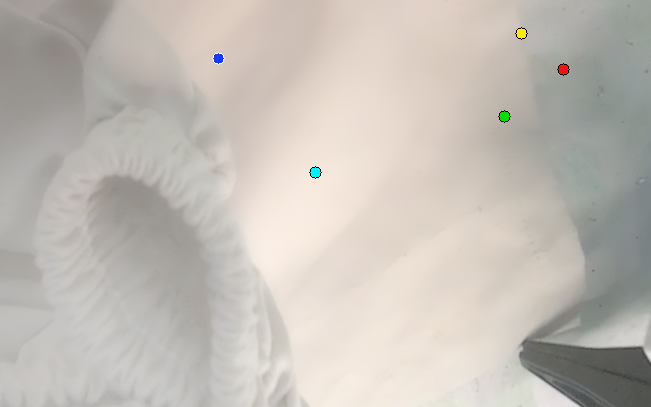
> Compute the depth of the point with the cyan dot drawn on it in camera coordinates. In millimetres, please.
271 mm.
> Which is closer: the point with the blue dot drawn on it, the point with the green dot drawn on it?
The point with the blue dot drawn on it.
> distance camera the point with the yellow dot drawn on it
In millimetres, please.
292 mm.
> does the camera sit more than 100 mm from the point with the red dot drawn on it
Yep.
